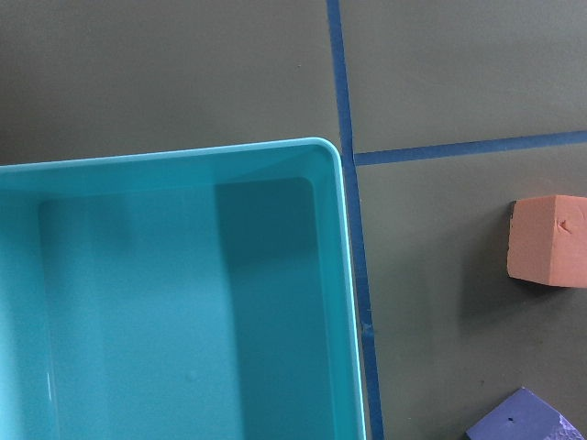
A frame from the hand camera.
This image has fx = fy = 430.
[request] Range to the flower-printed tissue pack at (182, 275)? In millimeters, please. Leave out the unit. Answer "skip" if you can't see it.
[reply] skip
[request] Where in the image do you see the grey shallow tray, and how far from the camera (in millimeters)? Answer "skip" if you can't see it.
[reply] skip
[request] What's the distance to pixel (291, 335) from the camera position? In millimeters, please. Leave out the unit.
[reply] 340
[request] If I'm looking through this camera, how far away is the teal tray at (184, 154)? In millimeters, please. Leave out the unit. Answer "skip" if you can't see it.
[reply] 240
